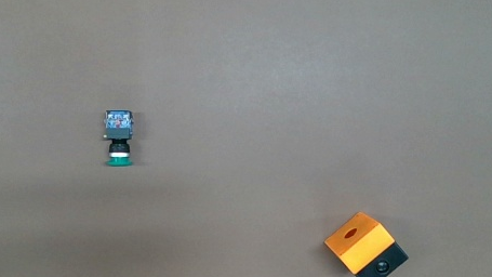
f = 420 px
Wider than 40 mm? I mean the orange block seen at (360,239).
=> yes
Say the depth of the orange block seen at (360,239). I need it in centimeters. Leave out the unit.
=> 56.6
